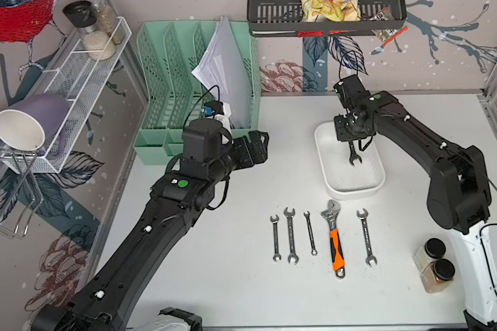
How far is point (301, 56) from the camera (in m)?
1.191
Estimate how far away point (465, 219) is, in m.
0.605
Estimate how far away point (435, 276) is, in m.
0.760
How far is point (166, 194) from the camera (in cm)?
55.6
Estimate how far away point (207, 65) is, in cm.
90.0
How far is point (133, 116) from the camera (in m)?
1.190
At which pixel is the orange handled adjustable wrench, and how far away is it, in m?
(339, 266), 0.858 m
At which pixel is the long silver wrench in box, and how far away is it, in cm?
(371, 258), 87.1 cm
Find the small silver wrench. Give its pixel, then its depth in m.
(277, 257), 0.875 m
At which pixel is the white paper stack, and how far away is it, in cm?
(225, 65), 95.6 cm
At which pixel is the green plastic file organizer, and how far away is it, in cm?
(169, 53), 104.3 cm
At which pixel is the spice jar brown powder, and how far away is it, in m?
(437, 275), 0.755 m
